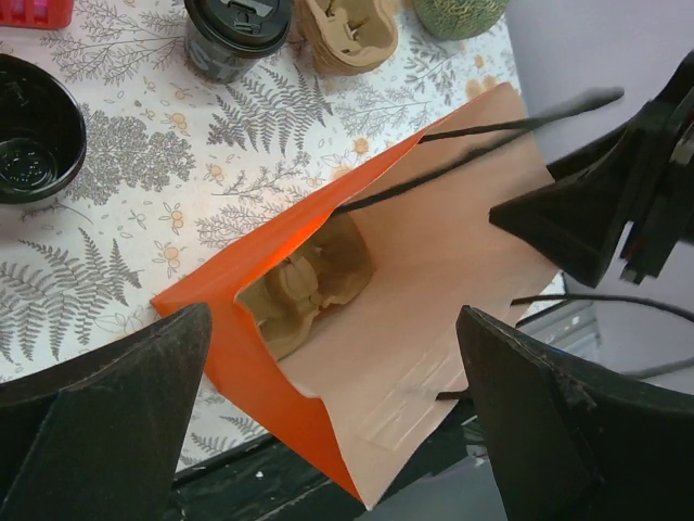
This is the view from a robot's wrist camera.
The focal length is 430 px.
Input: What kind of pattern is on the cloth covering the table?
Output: Ferns, leaves and flowers
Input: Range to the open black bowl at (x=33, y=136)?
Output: roughly 330mm
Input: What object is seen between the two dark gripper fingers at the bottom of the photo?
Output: An orange paper bag
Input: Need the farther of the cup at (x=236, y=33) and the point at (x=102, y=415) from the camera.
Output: the cup at (x=236, y=33)
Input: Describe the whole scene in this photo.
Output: An open orange paper bag with dark cord handles sits in the middle, with a molded brown piece inside it. Behind it, on a white cloth with a plant print, are a black bowl, a lidded cup, another molded brown piece, a round green object and part of a red container. Dark gripper fingers reach in from the bottom, and another black gripper is at the right.
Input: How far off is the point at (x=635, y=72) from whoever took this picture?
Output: roughly 586mm
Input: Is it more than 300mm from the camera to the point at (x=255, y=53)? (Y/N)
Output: Y
